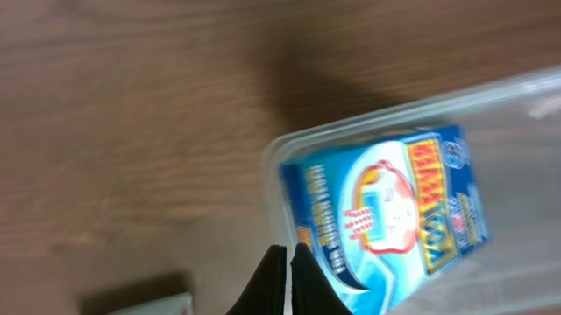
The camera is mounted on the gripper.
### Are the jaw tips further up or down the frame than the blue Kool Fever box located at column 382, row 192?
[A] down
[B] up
A

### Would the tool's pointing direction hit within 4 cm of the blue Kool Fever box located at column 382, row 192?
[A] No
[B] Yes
A

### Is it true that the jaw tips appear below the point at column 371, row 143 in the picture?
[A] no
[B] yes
B

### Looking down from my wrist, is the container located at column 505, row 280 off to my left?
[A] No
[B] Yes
A

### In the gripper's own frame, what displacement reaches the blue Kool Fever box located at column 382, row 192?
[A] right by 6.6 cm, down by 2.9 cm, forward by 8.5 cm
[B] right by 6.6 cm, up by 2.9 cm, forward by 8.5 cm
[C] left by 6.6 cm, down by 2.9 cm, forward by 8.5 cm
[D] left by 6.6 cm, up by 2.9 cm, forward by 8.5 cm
A

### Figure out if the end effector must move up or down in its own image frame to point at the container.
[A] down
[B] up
A

